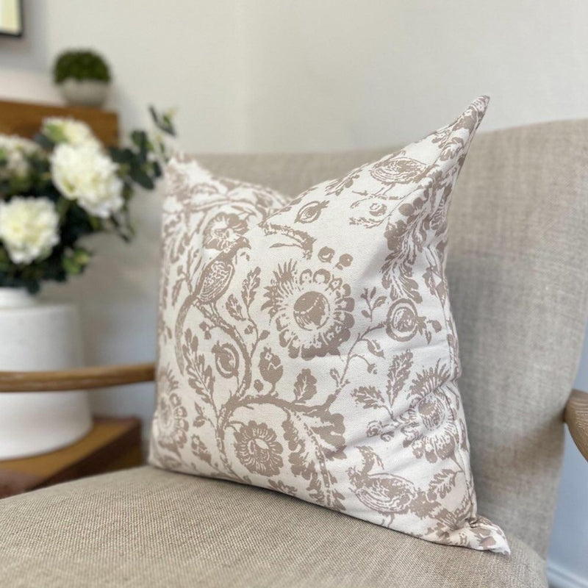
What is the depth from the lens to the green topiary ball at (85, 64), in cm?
123.2
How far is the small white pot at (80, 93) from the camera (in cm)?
124.8
